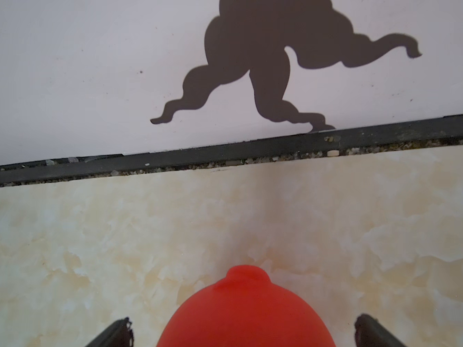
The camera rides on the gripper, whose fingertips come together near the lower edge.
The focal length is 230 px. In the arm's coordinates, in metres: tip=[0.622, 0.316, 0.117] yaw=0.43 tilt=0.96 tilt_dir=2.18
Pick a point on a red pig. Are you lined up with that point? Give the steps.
Red pig: pixel (243, 333)
Where the gripper would land if it went straight down: (243, 331)
Error right in the image: about 0.001 m
Error up in the image: about 0.000 m
Image right, in the arm's axes = (cos(yaw), sin(yaw)) = (cos(0.43), sin(0.43)) = (0.909, 0.417)
Image up, in the arm's axes = (-sin(yaw), cos(yaw)) = (-0.417, 0.909)
Move = error right * image right + error up * image up = 0.001 * (0.909, 0.417) + 0.000 * (-0.417, 0.909) = (0.001, 0.000) m
Goal = tip + move = (0.622, 0.316) + (0.001, 0.000) = (0.623, 0.316) m
Distance to move = sqrt(0.001^2 + 0.000^2) = 0.001 m
Lined up (within 0.02 m)? 0.001 < 0.02, so yes
